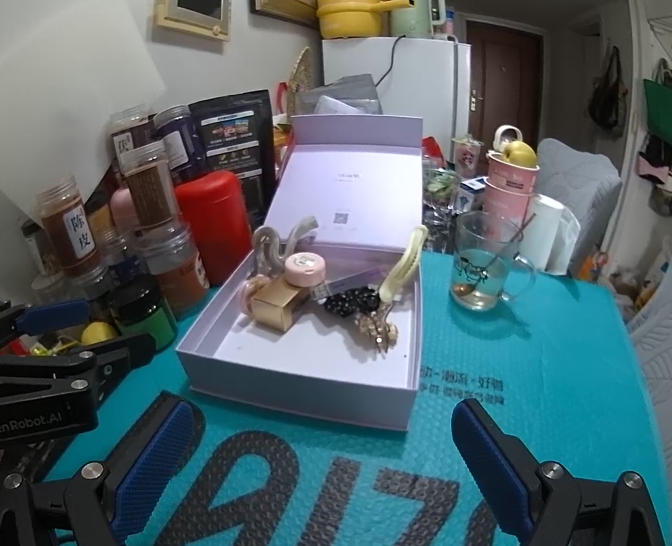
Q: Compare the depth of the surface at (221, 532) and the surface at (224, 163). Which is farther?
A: the surface at (224, 163)
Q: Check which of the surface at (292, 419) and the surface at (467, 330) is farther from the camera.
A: the surface at (467, 330)
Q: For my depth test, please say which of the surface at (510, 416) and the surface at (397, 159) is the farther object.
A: the surface at (397, 159)
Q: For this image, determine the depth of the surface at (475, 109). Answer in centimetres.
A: 324.6 cm
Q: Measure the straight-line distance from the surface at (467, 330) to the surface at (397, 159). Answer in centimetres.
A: 29.2 cm
